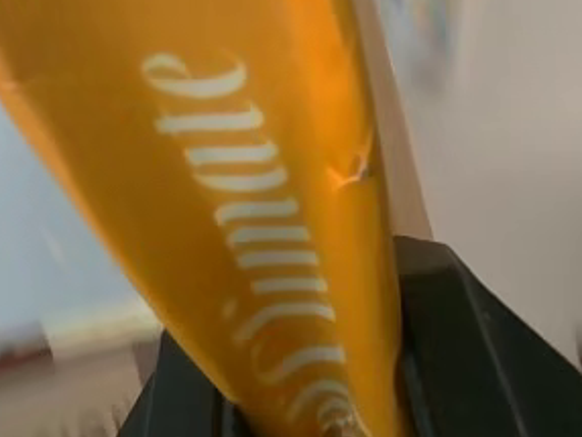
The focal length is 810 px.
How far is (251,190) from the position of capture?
0.191 feet

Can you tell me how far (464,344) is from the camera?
0.218 ft

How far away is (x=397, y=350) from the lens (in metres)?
0.07

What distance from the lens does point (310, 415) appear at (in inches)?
2.69

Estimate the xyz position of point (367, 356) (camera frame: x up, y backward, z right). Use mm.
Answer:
(-11, -65, 6)

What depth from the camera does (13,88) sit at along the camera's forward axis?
6.0cm

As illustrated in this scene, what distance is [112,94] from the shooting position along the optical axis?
0.06m

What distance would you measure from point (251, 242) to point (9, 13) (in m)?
0.03

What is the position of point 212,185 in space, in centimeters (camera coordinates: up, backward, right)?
(0.2, -5.8, -0.6)

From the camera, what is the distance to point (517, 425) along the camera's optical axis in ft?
0.20

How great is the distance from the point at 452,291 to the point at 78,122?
3.5cm

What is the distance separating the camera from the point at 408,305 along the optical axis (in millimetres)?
71

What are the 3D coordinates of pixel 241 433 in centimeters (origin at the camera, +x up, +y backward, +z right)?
(-1.8, -6.7, -0.4)

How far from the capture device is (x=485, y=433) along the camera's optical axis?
0.06 metres
